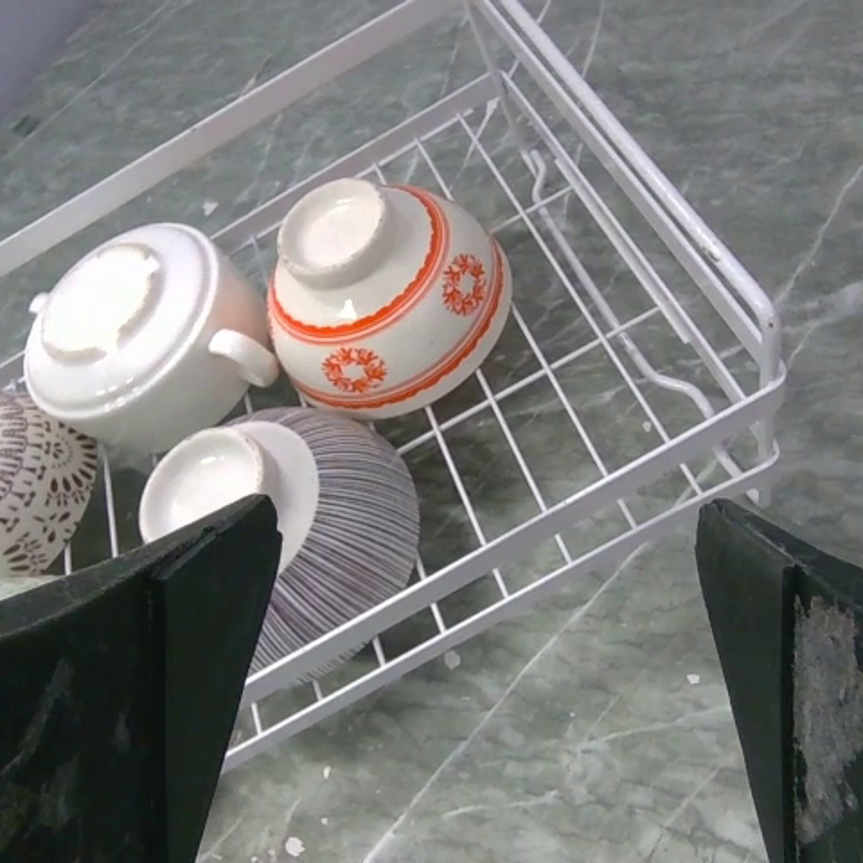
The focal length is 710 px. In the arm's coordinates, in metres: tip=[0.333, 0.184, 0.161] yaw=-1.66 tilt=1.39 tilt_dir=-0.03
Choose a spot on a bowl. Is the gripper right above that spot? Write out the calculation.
Bowl: pixel (9, 475)
Where the gripper would land: (623, 646)
Error right in the picture ≈ -0.252 m
Error up in the picture ≈ 0.071 m
Picture right, in the arm's axes = (cos(yaw), sin(yaw)) = (cos(-1.66), sin(-1.66)) = (-0.089, -0.996)
Picture up, in the arm's axes = (-sin(yaw), cos(yaw)) = (0.996, -0.089)
Move = error right × picture right + error up × picture up = -0.252 × (-0.089, -0.996) + 0.071 × (0.996, -0.089) = (0.093, 0.245) m
Target = tip + move = (0.333, 0.184) + (0.093, 0.245) = (0.426, 0.429) m
Length of the move = √(0.093² + 0.245²) = 0.262 m
Lined up (within 0.02 m)? 0.262 ≥ 0.02, so no
